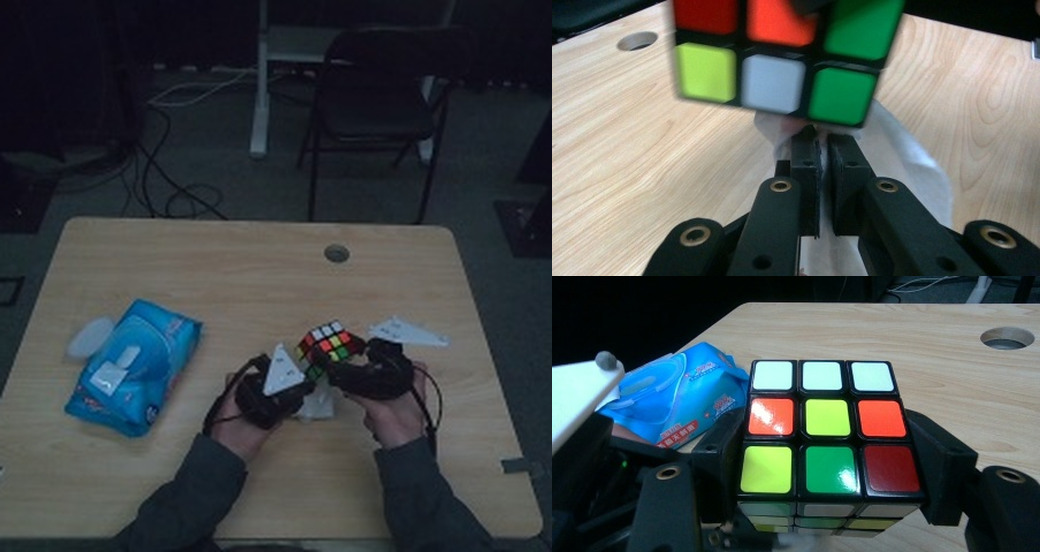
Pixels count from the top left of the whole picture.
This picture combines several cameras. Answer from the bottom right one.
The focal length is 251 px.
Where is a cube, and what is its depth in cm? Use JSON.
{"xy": [822, 431], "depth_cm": 9.0}
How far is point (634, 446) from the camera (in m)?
0.129
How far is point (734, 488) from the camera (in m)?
0.081
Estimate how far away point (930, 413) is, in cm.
24.9
